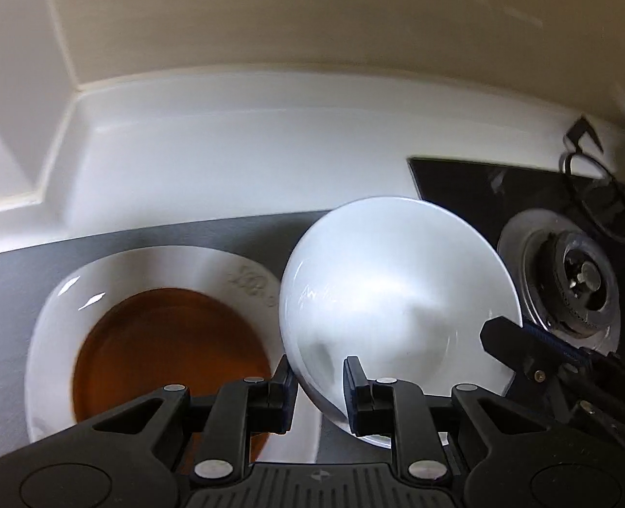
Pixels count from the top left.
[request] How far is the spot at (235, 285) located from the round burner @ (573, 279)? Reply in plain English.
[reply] The 3D distance between the spot at (235, 285) and the round burner @ (573, 279) comes to 32.8 centimeters.
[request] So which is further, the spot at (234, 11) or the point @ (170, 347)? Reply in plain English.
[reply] Out of the spot at (234, 11) and the point @ (170, 347), the one further from the camera is the spot at (234, 11).
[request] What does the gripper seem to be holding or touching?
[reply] It seems to be holding the rim of an empty white bowl.
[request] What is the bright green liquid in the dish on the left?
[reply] It's reddish-brown, not green.
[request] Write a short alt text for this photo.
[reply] A black gripper with a white bowl above a kitchen counter, beside a dish of brown liquid and a gas stove.
